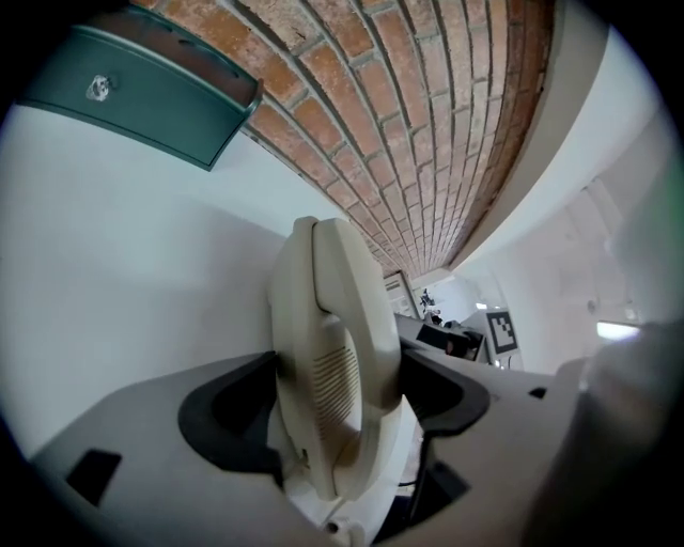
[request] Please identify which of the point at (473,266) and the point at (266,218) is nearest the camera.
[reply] point at (266,218)
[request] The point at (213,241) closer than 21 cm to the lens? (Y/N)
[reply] Y
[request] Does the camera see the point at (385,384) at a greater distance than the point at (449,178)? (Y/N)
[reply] N
